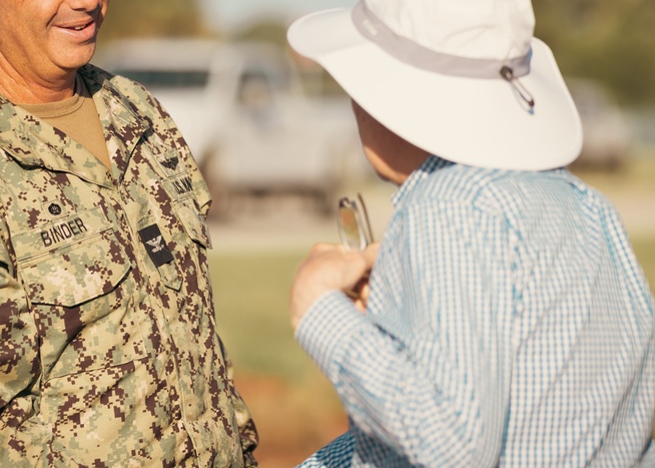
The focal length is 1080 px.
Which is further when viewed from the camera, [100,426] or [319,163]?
[319,163]

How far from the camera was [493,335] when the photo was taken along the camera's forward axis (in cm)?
179

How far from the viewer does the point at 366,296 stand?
2123mm

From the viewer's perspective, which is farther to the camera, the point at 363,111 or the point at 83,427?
the point at 83,427

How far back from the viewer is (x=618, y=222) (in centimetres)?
209

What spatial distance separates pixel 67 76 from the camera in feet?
9.03

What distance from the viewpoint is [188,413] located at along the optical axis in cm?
269

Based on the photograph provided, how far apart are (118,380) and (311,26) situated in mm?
942

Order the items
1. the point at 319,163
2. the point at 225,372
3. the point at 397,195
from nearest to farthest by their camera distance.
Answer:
the point at 397,195, the point at 225,372, the point at 319,163

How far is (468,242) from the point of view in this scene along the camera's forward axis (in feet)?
5.98

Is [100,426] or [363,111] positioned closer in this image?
[363,111]

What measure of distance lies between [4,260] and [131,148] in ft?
1.90

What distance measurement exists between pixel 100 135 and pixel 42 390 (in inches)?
29.1

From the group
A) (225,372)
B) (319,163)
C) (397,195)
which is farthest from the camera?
(319,163)

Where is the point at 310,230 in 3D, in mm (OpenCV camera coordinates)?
(-258, -47, 16780)

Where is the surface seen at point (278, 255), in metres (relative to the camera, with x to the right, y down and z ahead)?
(-0.62, 0.27, 13.80)

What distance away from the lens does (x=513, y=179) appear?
1.92m

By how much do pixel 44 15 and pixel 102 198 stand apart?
1.58 feet

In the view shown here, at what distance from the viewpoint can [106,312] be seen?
8.28 feet

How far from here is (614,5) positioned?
66738 mm

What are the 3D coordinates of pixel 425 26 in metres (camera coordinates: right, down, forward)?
(0.18, -0.38, 1.96)

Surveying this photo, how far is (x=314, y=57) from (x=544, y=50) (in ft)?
1.66

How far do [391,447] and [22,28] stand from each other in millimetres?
1445
